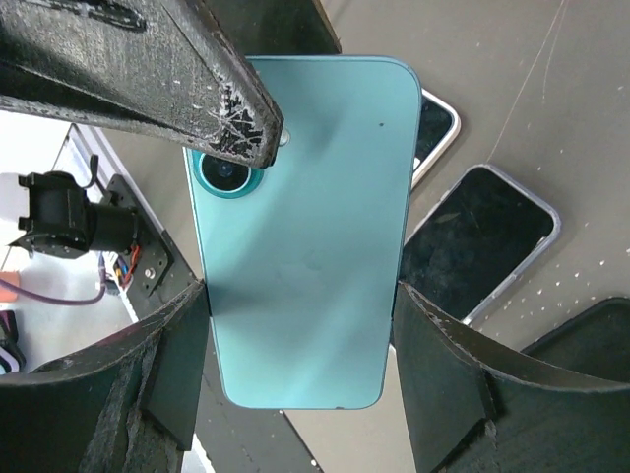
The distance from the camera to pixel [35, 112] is 8.2 cm.
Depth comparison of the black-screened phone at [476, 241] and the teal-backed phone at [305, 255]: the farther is the black-screened phone.
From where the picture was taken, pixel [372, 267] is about 13.4 cm away.
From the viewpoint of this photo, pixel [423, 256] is 29.1 cm away.
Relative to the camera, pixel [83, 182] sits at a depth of 64.9 cm.
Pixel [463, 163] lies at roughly 29.0 cm from the camera.
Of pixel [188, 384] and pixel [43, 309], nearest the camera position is pixel [188, 384].
